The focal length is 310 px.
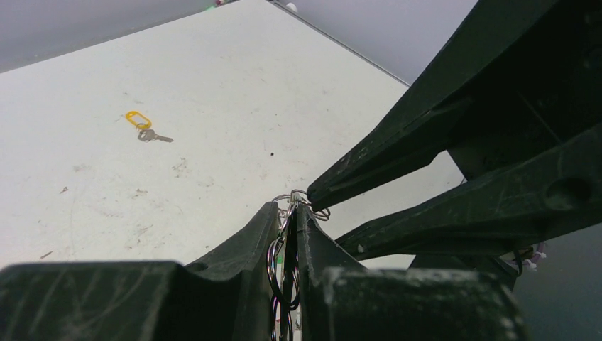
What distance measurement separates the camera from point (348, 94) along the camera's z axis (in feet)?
2.164

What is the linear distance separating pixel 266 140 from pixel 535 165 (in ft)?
1.543

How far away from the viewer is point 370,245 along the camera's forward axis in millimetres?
114

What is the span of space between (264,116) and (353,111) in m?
0.187

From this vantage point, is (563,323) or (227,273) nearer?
(227,273)

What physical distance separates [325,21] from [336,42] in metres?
0.115

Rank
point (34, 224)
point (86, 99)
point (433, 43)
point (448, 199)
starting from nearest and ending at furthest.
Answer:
point (448, 199) < point (34, 224) < point (86, 99) < point (433, 43)

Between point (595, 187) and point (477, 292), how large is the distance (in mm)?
73

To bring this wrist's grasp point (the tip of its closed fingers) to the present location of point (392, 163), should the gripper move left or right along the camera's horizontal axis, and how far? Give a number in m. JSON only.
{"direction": "right", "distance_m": 0.044}

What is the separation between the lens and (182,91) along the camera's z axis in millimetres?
571

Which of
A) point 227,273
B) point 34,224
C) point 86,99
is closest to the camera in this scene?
point 227,273

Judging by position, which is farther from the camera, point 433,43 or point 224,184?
point 433,43

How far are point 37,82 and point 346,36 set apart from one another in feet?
2.259

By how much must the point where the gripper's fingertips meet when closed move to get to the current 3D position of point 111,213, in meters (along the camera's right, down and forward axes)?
(-0.247, 0.035, 0.258)

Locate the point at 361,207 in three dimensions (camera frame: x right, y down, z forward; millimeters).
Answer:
(100, 53, 494)

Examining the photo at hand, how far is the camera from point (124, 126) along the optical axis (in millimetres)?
497

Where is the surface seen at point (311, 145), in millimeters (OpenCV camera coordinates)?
(21, -50, 549)

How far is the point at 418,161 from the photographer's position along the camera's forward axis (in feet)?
0.453

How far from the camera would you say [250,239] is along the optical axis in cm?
9.6

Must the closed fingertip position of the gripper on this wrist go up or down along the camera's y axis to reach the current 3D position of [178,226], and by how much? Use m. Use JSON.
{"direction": "down", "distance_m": 0.054}

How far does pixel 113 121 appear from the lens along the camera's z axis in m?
0.499

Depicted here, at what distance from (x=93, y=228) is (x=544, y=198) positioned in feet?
1.504

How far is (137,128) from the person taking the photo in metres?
0.499

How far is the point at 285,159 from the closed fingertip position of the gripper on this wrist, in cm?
37.3

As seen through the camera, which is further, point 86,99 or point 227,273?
point 86,99

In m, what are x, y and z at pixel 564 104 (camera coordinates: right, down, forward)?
(0.085, -0.022, 0.098)

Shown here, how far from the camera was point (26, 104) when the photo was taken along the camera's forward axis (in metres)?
0.487
